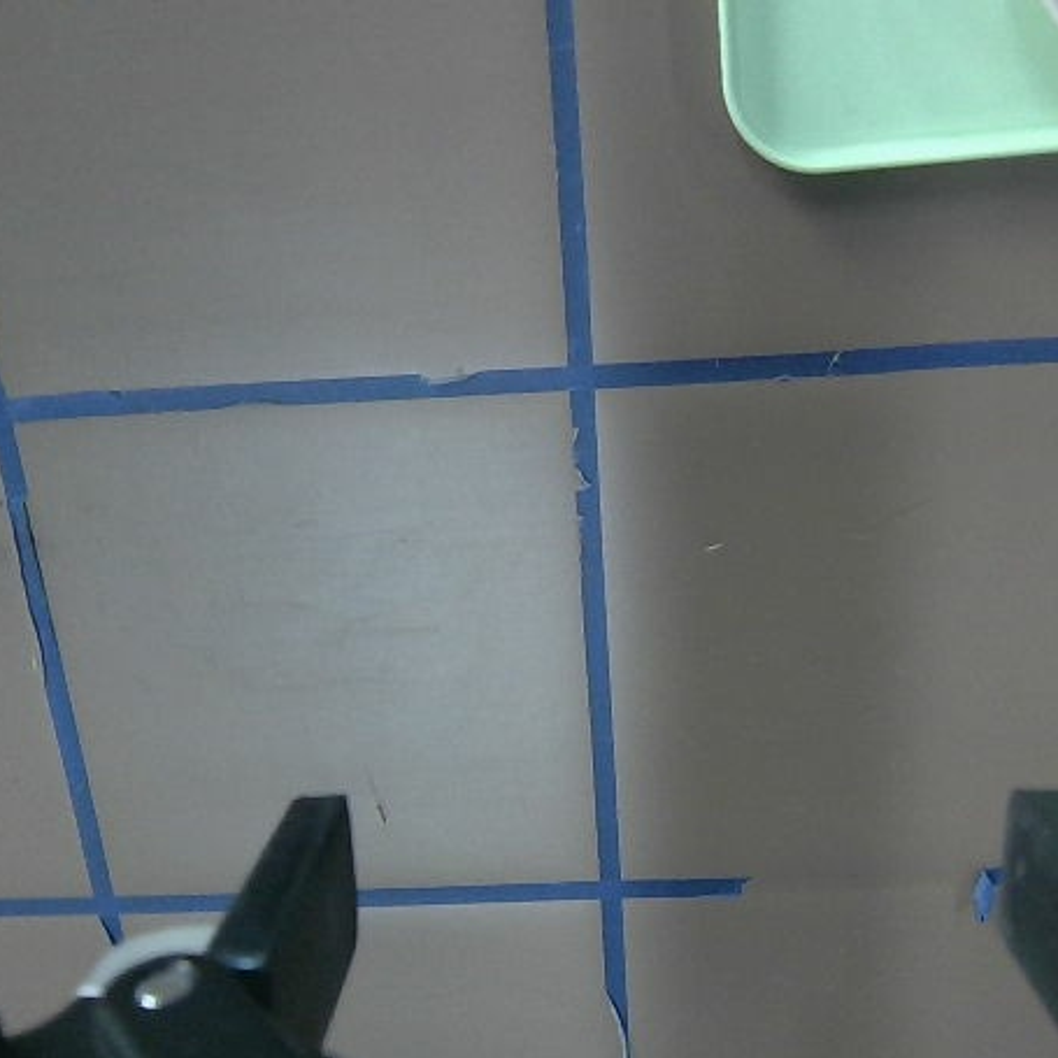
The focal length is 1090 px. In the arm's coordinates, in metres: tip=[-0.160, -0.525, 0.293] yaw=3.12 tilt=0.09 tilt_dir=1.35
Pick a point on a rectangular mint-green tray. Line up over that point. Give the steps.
Rectangular mint-green tray: pixel (835, 82)
Where the gripper would land: (654, 442)
Error right in the picture ~ 0.068 m
Error up in the picture ~ 0.133 m
Picture right, in the arm's axes = (cos(yaw), sin(yaw)) = (cos(3.12), sin(3.12)) = (-1.000, 0.022)
Picture up, in the arm's axes = (-sin(yaw), cos(yaw)) = (-0.022, -1.000)
Move = error right * picture right + error up * picture up = 0.068 * (-1.000, 0.022) + 0.133 * (-0.022, -1.000) = (-0.071, -0.132) m
Target = tip + move = (-0.160, -0.525) + (-0.071, -0.132) = (-0.231, -0.657) m
Length of the move = sqrt((-0.071)**2 + (-0.132)**2) = 0.150 m
Already lined up (within 0.02 m)? 0.150 >= 0.02, so no
